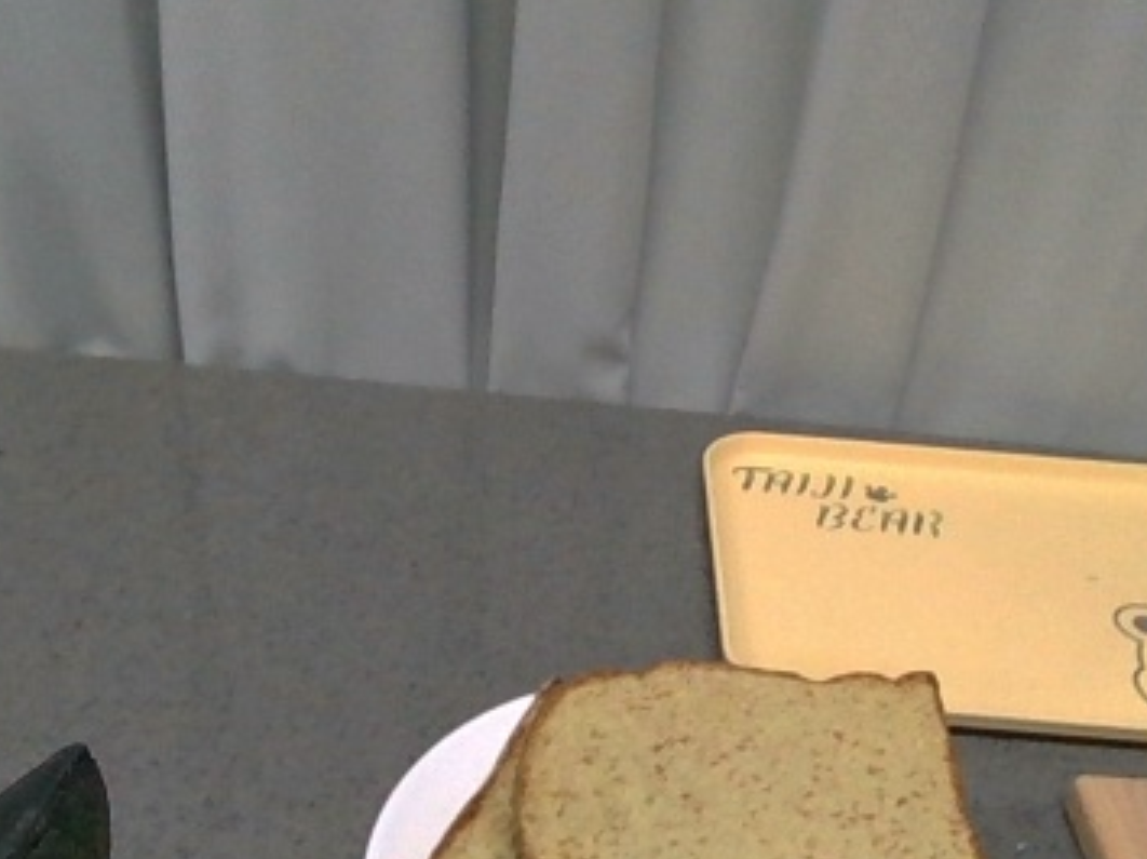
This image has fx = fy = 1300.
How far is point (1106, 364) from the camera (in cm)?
72.6
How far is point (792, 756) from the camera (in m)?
0.409
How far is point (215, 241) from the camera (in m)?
0.734
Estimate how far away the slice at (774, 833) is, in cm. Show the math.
Physical span ≈ 14.3 cm
Edges: (515, 817), (981, 846)
Apparent span = √((981 - 515)² + (846 - 817)²) = 467 px
Depth = focal length · physical span / apparent span = 1300 · 14.3 / 467 = 39.8 cm
